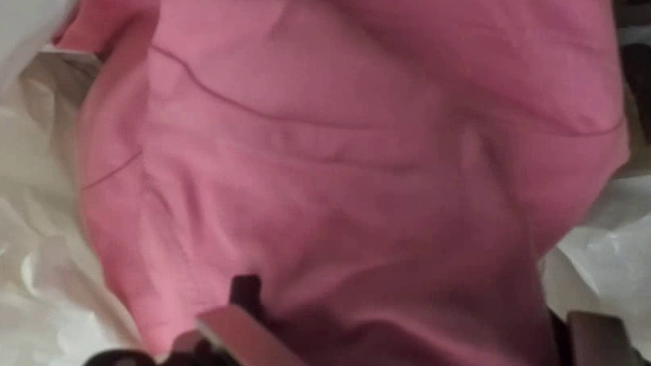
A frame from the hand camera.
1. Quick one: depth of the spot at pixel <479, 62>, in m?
0.147 metres
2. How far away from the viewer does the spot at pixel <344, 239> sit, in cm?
13.3 centimetres
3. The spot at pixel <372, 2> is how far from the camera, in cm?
15.1 centimetres
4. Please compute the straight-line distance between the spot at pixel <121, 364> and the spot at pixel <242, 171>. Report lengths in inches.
2.1 inches
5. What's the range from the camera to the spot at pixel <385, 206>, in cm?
13.4 centimetres
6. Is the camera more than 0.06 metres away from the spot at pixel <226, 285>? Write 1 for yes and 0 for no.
1
